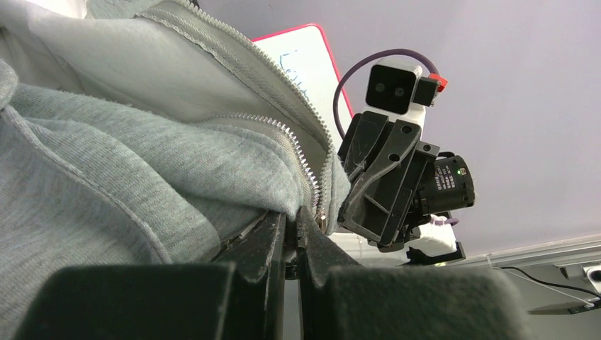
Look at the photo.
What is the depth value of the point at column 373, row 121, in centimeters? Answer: About 26.5 centimeters
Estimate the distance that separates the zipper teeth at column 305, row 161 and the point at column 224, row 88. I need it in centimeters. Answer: About 4.8 centimeters
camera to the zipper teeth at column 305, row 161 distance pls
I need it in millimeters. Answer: About 142 millimeters
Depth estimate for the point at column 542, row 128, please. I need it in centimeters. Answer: About 64.9 centimeters
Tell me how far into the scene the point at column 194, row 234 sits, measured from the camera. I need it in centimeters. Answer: About 11.1 centimeters
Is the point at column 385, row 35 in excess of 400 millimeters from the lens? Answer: Yep
